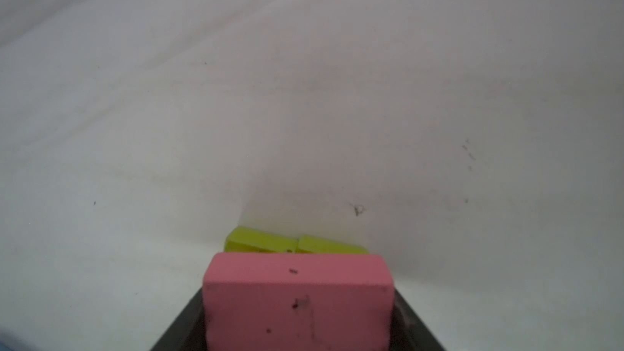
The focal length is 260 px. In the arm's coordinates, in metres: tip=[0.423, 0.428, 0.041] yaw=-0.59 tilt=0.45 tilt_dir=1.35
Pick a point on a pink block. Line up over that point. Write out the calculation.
Pink block: at (287, 305)
Where the gripper would land: (292, 300)
Offset right in the picture: about 0.001 m
Offset up in the picture: about 0.008 m
Picture right, in the arm's axes = (cos(yaw), sin(yaw)) = (cos(-0.59), sin(-0.59)) = (0.831, -0.556)
Picture up, in the arm's axes = (-sin(yaw), cos(yaw)) = (0.556, 0.831)
Move = offset right * picture right + offset up * picture up = 0.001 * (0.831, -0.556) + 0.008 * (0.556, 0.831) = (0.005, 0.006) m
New position = tip + move = (0.423, 0.428) + (0.005, 0.006) = (0.428, 0.434) m
Distance to move = sqrt(0.005^2 + 0.006^2) = 0.008 m
Already lined up (within 0.02 m)? 0.008 < 0.02, so yes
